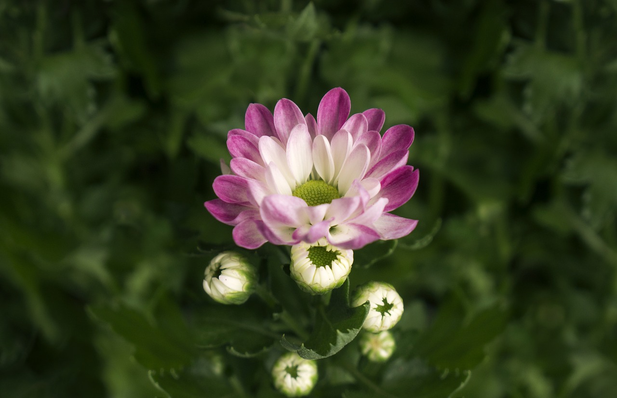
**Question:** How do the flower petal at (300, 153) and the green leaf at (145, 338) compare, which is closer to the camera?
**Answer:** The flower petal is closer to the camera.

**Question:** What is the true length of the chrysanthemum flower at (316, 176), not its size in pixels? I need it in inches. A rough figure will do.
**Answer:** Probably 2 inches.

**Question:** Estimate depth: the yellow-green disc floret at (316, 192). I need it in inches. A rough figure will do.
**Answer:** 7 inches, roughly.

